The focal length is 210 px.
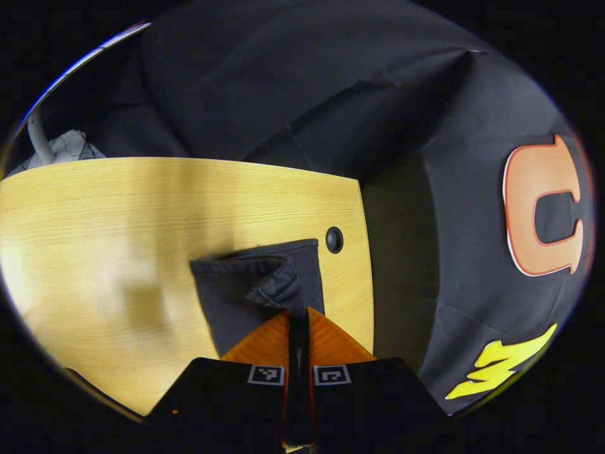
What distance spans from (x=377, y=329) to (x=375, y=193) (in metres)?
0.419

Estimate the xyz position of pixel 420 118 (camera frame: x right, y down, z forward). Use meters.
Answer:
(0.245, -0.259, 0.309)

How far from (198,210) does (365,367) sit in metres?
0.230

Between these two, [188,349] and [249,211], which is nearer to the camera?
[188,349]

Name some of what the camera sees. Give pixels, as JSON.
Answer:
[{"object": "table", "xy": [121, 214]}, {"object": "jeans", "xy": [244, 296]}]

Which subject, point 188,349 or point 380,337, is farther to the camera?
point 380,337

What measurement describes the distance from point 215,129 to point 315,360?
2.259ft

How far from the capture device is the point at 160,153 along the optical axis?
56.4 cm

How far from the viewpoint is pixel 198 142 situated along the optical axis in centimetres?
57.9

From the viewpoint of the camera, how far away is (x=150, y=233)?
16.9cm

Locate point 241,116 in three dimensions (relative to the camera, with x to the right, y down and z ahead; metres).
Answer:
(-0.183, -0.377, 0.501)

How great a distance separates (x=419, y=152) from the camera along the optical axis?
331 millimetres

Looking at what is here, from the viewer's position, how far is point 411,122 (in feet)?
1.080

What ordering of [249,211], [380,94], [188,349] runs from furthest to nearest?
1. [380,94]
2. [249,211]
3. [188,349]

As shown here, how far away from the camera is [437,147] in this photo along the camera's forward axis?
301 mm

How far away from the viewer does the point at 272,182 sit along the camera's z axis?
0.298 meters

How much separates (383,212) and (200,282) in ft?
1.312

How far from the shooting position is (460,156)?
27.1 centimetres
